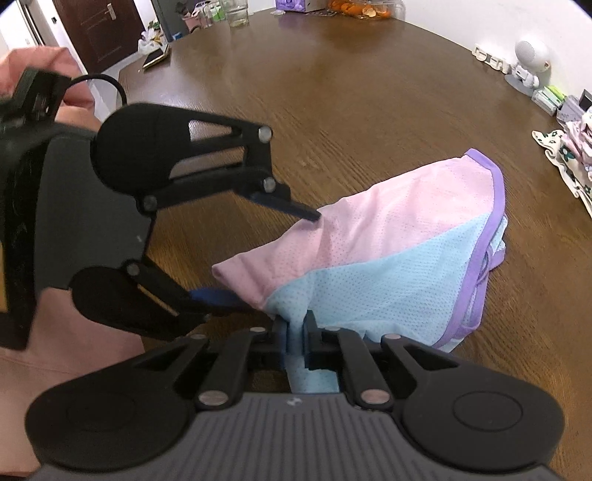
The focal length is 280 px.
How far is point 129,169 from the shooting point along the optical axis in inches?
4.30

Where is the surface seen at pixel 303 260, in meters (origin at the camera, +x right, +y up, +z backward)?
(0.005, -0.007, -0.196)

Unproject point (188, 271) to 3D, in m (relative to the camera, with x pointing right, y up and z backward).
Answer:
(-0.099, -0.020, -0.240)

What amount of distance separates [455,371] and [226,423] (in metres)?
0.057

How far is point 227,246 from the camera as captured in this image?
9.72 inches

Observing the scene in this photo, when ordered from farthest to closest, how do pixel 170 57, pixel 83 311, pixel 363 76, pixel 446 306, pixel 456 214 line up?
pixel 170 57 → pixel 363 76 → pixel 456 214 → pixel 446 306 → pixel 83 311

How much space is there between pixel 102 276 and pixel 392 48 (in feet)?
1.977

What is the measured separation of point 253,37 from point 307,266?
637 mm

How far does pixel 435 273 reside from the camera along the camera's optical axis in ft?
0.616

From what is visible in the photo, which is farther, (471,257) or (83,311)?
(471,257)

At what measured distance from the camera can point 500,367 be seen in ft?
0.537

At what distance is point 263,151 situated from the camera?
0.476ft

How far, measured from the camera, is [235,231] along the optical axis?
0.832ft

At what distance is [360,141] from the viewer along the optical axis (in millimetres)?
291

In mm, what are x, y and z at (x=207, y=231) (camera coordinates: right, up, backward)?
(-86, 19, -258)

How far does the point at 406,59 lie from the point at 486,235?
1.330ft

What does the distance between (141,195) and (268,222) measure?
0.143m

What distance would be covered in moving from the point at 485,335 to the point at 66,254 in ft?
0.961

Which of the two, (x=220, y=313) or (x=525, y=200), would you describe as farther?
(x=525, y=200)

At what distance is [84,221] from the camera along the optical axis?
0.107 metres

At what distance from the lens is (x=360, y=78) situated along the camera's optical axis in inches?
14.29

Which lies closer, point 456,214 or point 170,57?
point 456,214

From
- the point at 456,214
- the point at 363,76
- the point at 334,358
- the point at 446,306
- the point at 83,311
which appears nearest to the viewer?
the point at 334,358
